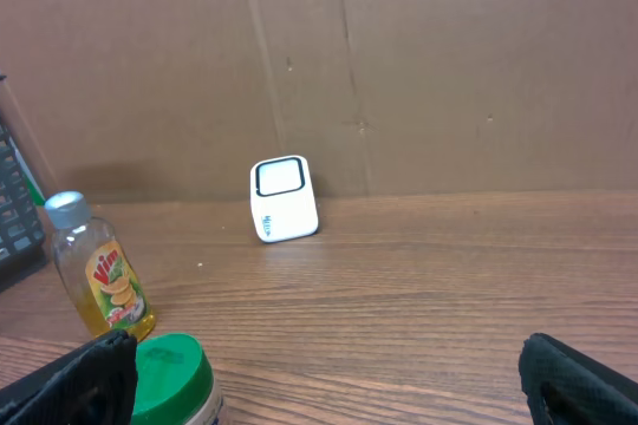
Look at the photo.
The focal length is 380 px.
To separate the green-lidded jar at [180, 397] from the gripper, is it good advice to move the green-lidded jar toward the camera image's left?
Yes
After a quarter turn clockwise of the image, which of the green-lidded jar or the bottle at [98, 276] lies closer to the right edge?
The bottle
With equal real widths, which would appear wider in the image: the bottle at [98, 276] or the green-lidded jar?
The green-lidded jar
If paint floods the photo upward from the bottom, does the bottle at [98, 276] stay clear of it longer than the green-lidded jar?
Yes
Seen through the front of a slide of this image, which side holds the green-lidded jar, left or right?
Left
